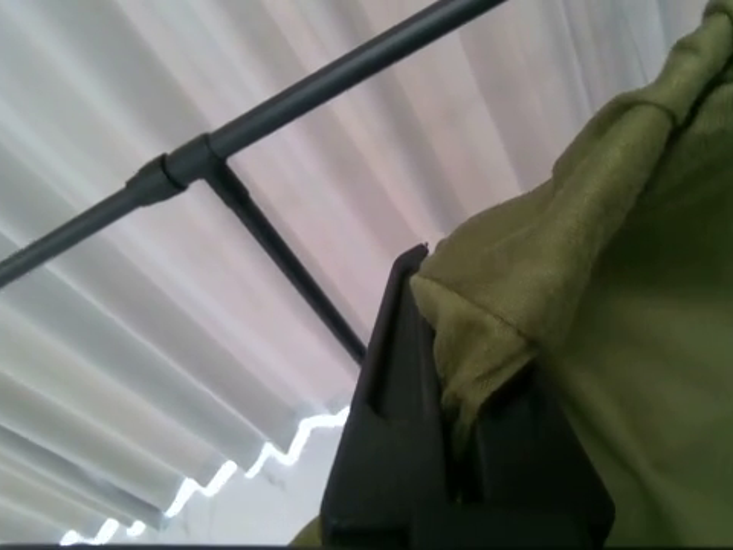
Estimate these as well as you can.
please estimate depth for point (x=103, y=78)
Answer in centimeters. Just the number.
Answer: 97.7
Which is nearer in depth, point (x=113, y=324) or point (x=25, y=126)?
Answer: point (x=25, y=126)
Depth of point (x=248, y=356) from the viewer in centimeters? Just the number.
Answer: 146.8
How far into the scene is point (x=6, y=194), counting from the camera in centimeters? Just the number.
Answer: 110.6
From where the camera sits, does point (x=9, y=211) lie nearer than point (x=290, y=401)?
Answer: yes
